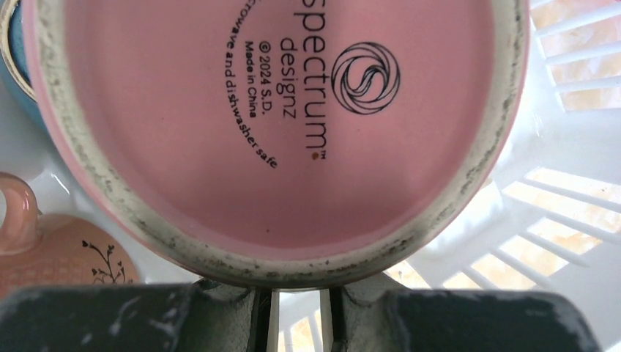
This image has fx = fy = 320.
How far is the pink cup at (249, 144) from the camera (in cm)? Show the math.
True size ≈ 9.9 cm
Edge pixels: (56, 144), (502, 144)
Apparent size = 502 − 56 = 446 px
Distance = focal length × true size / apparent size = 320 × 9.9 / 446 = 7.1 cm
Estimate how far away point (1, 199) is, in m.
0.15
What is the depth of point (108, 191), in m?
0.07
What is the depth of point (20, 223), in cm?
14.9
